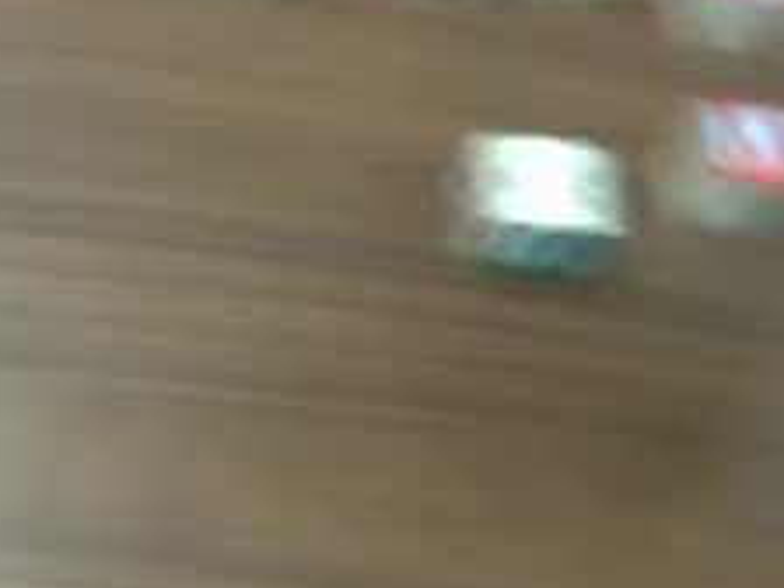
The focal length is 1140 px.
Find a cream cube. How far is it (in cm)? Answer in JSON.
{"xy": [537, 190], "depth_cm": 34.3}
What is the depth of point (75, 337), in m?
0.34
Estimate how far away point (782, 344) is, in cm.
37.3
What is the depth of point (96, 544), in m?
0.32
